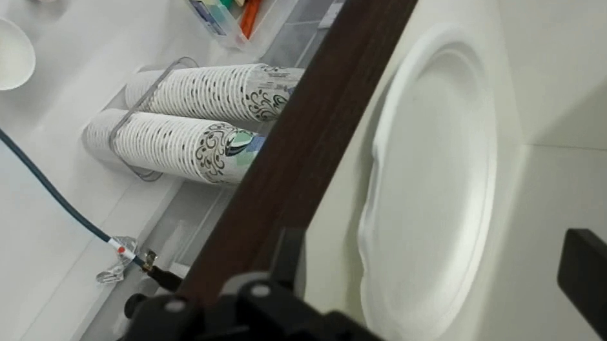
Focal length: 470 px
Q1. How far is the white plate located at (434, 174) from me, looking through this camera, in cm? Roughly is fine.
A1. Somewhere near 34 cm.

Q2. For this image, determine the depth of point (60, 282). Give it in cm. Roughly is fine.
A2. Close to 82 cm.

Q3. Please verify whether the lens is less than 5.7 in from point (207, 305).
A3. No

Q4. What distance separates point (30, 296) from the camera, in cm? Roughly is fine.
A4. It's roughly 78 cm from the lens.

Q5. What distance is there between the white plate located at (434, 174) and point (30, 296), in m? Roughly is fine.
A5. 0.72 m

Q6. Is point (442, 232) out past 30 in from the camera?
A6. No

